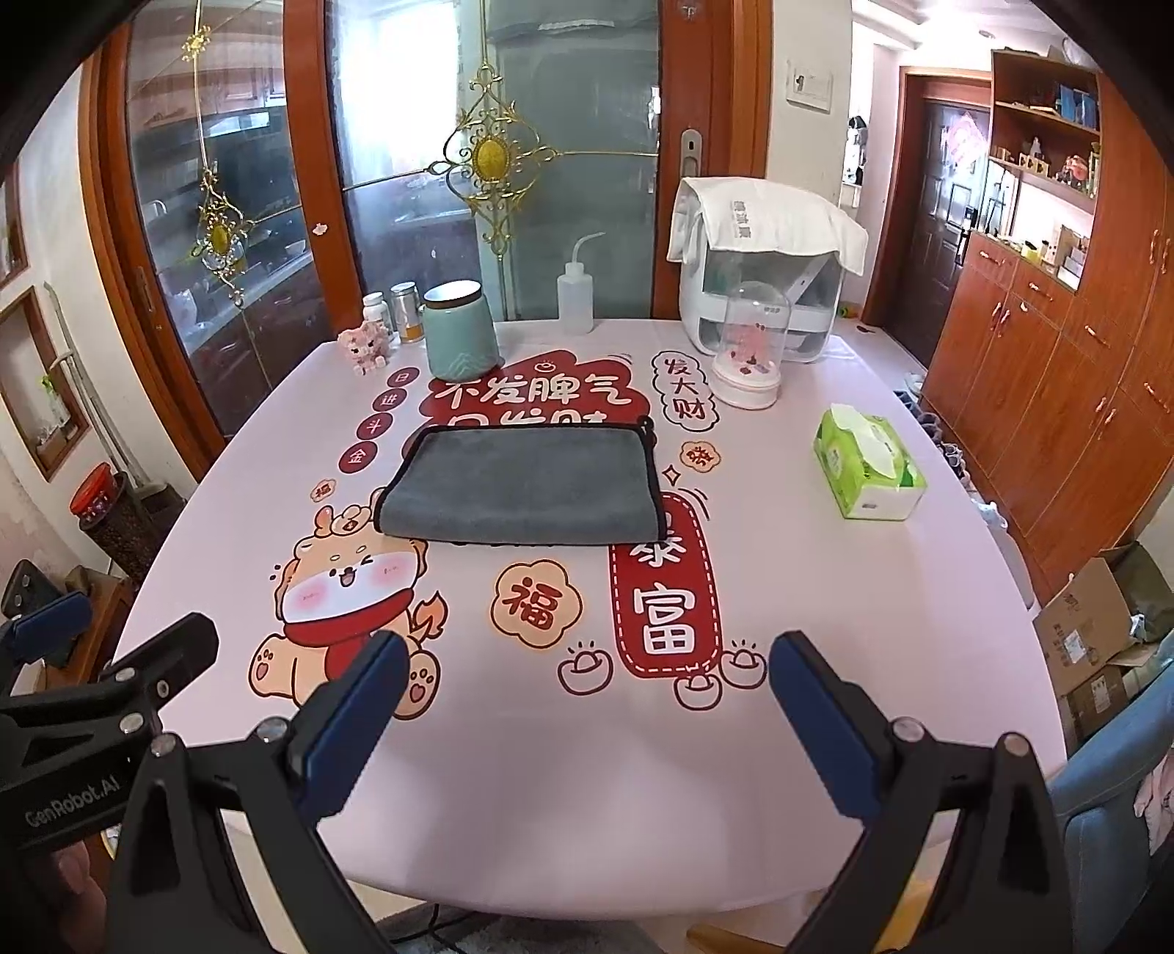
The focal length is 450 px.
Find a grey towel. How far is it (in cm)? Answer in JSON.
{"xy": [532, 485], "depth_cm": 48.0}
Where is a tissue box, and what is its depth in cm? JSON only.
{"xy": [874, 478], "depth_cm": 41.8}
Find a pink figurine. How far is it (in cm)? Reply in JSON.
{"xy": [368, 349], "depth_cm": 68.3}
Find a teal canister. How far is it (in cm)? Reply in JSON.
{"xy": [458, 323], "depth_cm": 58.9}
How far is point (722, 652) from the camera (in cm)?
35.7
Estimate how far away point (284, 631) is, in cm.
36.2
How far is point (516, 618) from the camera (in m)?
0.38
